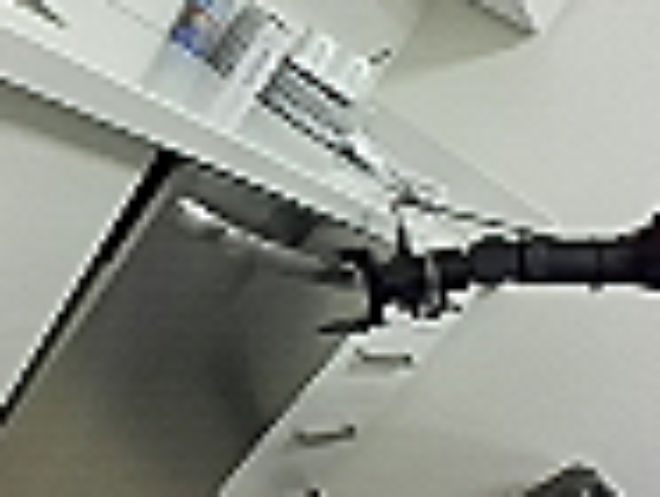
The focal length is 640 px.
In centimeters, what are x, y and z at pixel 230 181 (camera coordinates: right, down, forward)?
(-11.3, -7.6, 72.2)

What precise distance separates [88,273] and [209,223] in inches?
5.80

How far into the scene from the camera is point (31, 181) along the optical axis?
0.573 m

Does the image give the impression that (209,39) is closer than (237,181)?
No

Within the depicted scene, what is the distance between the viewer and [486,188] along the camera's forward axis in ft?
5.448

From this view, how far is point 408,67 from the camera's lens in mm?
1866

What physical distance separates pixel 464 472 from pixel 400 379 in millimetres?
265

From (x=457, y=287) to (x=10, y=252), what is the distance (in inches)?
22.65

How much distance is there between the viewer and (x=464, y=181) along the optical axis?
1.690m

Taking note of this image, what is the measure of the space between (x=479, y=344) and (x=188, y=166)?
1123mm

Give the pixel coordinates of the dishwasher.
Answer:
(152, 379)

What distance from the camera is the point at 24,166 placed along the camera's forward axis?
1.830 feet

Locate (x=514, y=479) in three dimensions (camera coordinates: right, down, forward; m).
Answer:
(0.427, 0.540, 1.535)

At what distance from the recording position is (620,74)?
156.5 cm

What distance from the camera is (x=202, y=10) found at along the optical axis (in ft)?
4.148

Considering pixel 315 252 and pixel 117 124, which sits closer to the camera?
pixel 117 124

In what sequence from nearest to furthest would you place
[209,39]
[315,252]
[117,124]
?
[117,124]
[315,252]
[209,39]

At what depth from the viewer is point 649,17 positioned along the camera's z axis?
1549 mm
